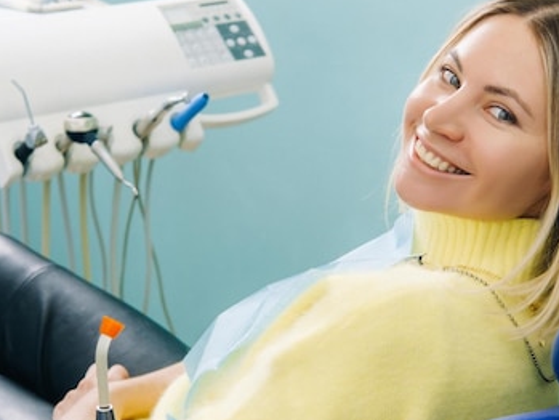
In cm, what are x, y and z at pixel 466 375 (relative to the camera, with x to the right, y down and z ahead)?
(18, 16, 127)

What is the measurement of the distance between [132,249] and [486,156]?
171cm

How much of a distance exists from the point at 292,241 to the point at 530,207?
4.58 feet

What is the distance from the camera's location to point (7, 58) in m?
2.13

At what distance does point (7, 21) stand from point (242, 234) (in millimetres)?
818

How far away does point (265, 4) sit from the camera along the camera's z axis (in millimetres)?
2688

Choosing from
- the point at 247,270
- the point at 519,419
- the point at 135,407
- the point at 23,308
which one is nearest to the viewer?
the point at 519,419

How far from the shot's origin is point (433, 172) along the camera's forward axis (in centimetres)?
141

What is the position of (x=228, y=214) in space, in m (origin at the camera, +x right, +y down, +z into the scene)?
(-0.11, 0.01, 2.85)

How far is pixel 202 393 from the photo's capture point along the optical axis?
4.75 feet

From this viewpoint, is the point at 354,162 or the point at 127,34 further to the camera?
the point at 354,162

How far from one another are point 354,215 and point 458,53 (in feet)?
4.27

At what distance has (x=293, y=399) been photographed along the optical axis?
50.7 inches

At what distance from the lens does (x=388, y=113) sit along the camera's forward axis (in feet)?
8.58

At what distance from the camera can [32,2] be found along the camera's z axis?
2.45 metres

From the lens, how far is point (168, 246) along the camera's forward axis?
9.65ft

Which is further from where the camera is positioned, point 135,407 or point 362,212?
point 362,212

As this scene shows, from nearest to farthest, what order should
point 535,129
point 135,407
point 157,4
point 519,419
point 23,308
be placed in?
point 519,419 → point 535,129 → point 135,407 → point 23,308 → point 157,4

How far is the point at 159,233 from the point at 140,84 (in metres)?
0.74

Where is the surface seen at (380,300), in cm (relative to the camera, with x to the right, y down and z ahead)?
(9, 9, 128)

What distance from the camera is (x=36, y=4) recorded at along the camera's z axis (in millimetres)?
2445

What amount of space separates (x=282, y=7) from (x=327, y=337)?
1.47 meters

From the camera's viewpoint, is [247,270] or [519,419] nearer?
[519,419]
